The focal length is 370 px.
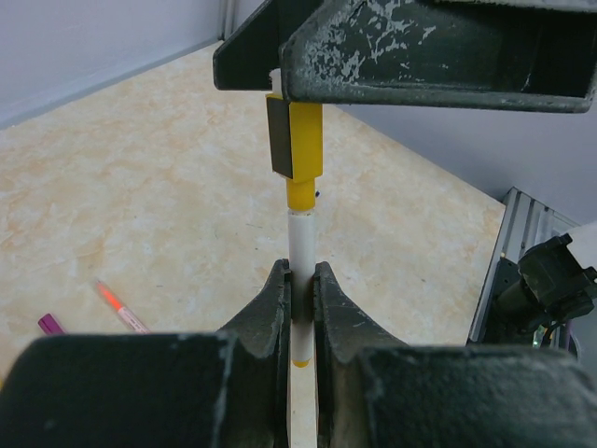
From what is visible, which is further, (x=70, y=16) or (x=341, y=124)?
(x=341, y=124)

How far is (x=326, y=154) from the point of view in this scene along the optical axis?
0.661m

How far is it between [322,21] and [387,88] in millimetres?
21

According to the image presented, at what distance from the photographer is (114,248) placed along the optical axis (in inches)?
17.58

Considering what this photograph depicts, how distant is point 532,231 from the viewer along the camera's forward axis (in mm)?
669

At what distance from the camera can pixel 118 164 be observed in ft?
1.739

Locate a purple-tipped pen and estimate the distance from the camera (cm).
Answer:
(48, 325), 36.7 cm

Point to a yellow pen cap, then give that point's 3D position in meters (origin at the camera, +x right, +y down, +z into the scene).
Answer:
[304, 149], at (0.000, -0.021, 0.101)

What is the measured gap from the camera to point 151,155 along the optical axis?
21.89 inches

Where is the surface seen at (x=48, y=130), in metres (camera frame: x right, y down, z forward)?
(-0.379, -0.141, 0.537)

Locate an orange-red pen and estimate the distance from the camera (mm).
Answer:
(117, 304), 401 mm

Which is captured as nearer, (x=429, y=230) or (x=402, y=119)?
(x=429, y=230)

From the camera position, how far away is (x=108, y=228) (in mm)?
462

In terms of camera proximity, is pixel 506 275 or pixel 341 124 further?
pixel 341 124

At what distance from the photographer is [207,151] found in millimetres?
591

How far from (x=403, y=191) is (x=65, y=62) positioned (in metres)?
0.599

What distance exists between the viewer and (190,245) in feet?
1.566

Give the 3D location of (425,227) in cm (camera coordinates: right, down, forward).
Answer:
(20.5, 0.4, 60.9)

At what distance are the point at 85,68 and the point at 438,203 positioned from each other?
656 mm

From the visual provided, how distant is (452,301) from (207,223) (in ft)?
1.208
